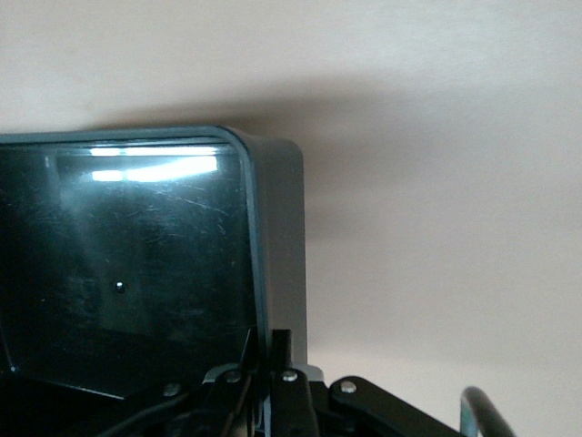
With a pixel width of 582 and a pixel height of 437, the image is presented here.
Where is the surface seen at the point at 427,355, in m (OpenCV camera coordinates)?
(0.135, 0.135, 0.350)

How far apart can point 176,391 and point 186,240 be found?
0.137 m

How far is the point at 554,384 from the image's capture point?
0.334 metres

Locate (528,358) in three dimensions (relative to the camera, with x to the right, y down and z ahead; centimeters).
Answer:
(22.3, 13.1, 33.0)

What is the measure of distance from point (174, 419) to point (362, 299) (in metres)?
0.258

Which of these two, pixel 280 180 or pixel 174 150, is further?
pixel 174 150

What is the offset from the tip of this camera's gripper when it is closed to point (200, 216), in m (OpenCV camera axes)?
(-0.049, -0.062, 0.063)

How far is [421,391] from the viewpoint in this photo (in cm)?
36.7

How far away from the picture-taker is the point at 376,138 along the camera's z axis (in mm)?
286

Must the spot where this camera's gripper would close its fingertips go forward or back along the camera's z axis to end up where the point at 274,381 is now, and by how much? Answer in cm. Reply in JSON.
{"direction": "back", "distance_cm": 4.8}

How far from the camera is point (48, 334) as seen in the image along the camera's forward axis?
28.1 centimetres

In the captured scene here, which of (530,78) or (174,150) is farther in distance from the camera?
(530,78)

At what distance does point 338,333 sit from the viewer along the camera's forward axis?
360 mm

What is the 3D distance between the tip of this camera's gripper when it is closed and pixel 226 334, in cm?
9.1

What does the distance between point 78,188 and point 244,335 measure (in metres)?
0.154

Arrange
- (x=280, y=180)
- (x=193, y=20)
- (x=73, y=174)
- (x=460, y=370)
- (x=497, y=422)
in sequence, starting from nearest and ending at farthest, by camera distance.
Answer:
1. (x=280, y=180)
2. (x=497, y=422)
3. (x=73, y=174)
4. (x=193, y=20)
5. (x=460, y=370)

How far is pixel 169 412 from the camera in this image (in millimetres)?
103

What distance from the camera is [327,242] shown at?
1.073 feet

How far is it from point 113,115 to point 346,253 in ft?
0.816

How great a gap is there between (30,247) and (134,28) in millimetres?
193

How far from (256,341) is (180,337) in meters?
0.131

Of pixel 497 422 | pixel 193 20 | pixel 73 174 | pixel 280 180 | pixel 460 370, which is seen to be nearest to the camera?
pixel 280 180

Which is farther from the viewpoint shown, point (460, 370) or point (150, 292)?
point (460, 370)

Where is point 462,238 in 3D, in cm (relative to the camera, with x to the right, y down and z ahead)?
(14.6, 1.6, 30.2)

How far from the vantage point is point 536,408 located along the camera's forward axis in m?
0.348

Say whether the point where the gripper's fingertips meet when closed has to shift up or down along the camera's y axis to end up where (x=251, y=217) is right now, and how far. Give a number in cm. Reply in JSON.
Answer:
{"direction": "up", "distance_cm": 6.1}

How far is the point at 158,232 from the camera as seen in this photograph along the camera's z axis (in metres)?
0.238
